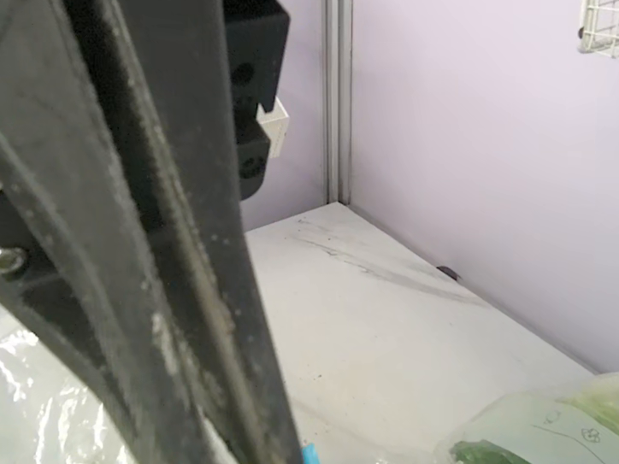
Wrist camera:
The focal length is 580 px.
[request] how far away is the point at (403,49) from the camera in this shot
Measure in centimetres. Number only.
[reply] 73.5
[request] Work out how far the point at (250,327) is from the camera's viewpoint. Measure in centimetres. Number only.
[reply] 9.1
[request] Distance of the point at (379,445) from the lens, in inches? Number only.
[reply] 19.8
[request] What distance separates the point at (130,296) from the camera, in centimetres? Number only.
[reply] 8.2
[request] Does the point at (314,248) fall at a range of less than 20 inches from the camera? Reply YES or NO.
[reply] NO.
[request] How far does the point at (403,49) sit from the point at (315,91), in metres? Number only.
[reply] 0.161
